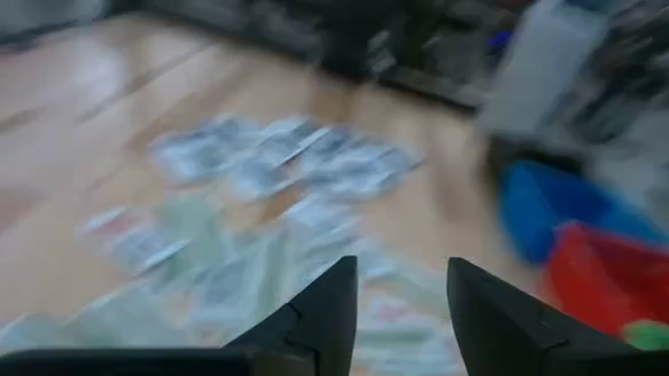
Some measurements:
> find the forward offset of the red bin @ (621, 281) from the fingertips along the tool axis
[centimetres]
22.5
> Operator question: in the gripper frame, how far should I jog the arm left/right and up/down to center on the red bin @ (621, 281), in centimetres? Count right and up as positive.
[24.2, -14.4]
